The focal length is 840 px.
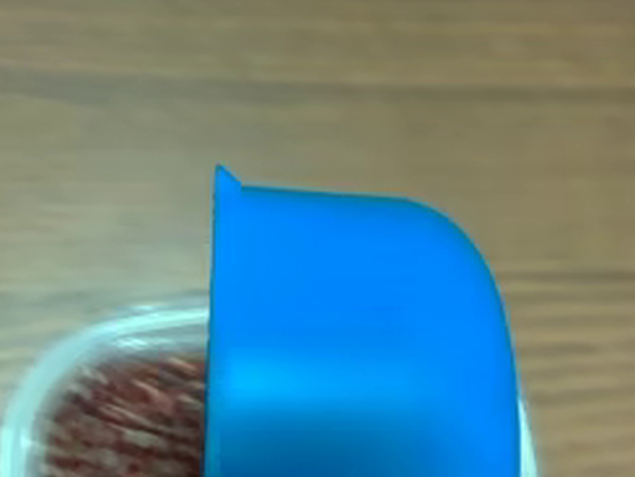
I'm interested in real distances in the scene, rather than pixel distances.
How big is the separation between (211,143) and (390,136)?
0.08 m

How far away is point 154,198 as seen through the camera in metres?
0.33

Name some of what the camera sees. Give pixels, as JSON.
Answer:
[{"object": "blue scoop", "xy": [358, 405]}]

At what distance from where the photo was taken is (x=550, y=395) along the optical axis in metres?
0.34

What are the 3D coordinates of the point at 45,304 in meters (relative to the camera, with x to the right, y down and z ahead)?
(-0.104, 0.025, 0.312)

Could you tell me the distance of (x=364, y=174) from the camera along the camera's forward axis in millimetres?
354

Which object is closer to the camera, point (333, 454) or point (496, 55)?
point (333, 454)

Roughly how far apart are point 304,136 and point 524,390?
13.5 centimetres

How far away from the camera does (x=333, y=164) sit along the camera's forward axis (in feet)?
1.16

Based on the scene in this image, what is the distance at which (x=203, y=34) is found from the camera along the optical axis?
0.36m

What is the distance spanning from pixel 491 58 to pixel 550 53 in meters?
0.03

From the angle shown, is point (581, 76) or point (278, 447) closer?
point (278, 447)

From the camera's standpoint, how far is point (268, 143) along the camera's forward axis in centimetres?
34.9

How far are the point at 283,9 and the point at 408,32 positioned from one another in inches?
2.19

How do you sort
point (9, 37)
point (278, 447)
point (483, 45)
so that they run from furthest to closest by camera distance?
point (483, 45) → point (9, 37) → point (278, 447)

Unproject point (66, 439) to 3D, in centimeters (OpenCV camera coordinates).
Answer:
(-7.5, 6.0, 24.4)

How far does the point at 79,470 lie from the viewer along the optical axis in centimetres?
24.4

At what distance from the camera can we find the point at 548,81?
38.5 cm
